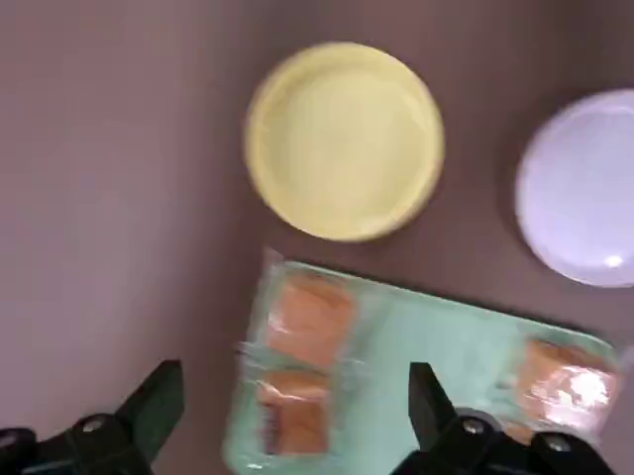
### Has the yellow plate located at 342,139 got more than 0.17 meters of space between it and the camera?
Yes.

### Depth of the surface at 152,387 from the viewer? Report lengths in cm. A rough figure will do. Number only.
12

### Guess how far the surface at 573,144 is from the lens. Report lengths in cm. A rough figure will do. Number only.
37

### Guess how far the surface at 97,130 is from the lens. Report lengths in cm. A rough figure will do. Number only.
40

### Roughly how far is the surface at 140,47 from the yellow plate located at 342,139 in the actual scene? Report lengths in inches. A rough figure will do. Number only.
9

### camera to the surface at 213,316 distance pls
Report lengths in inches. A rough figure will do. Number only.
17

